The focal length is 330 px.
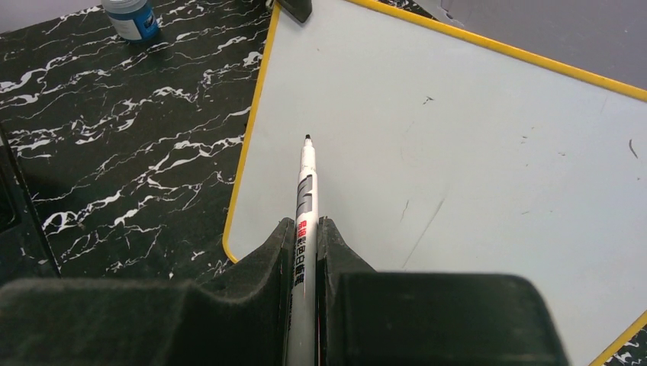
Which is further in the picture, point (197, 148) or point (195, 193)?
point (197, 148)

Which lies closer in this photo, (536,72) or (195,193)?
(536,72)

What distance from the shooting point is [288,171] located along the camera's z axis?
0.301 meters

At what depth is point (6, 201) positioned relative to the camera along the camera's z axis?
1.293ft

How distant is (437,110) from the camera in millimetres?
238

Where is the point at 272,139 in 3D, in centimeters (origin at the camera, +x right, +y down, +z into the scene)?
(-4.6, -4.2, 29.4)

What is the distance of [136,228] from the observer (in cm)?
39.2

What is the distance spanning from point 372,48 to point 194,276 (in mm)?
301

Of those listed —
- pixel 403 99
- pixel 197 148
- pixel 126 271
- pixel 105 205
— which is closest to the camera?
pixel 403 99

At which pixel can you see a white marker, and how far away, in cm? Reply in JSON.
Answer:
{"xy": [307, 179], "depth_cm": 16.0}

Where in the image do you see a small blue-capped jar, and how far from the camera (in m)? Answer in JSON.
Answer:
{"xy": [131, 16], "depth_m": 0.501}

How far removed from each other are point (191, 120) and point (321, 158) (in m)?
0.274

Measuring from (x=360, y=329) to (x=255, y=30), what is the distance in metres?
0.621

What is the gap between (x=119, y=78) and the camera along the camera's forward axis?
499mm

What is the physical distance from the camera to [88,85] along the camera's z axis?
19.22 inches

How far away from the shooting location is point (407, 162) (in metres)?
0.259

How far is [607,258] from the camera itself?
228 mm

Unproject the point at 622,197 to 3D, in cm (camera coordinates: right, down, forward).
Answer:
(19.4, 0.7, 21.3)

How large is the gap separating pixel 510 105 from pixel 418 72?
0.065 m
